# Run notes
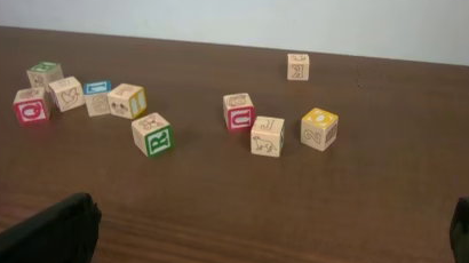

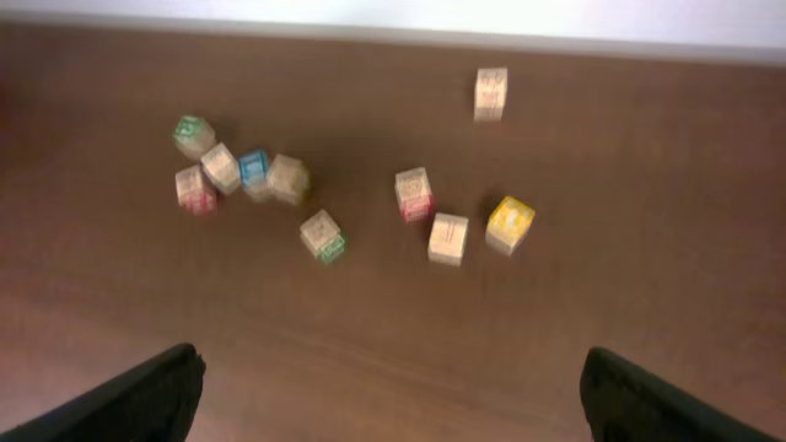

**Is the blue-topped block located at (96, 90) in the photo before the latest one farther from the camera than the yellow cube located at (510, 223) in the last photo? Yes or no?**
Yes.

